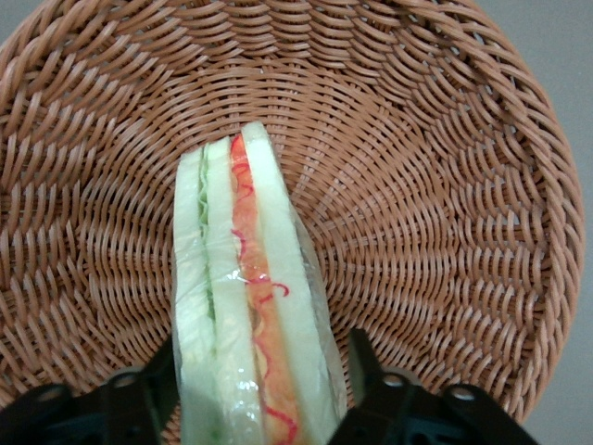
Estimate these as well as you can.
Please tell me the depth of pixel <498, 87> as seen from the camera. In millimeters, please.
149 mm
Along the viewing direction, how far away is pixel <529, 382> (millimeters)?
170 mm
In terms of distance from the camera, does pixel <242, 329> exceed pixel <320, 153>? (Y/N)
N
Please verify whether the lens is less than 300 mm from pixel <283, 41>. (Y/N)
Y
how far is pixel <242, 329> from pixel <69, 124> in real life
In millimeters, please.
137 mm
Need depth of pixel <69, 124> from the camera. In millimeters, please.
174 mm
Give the depth of pixel <288, 175> relative to the camera. In millimeters, please.
199 mm
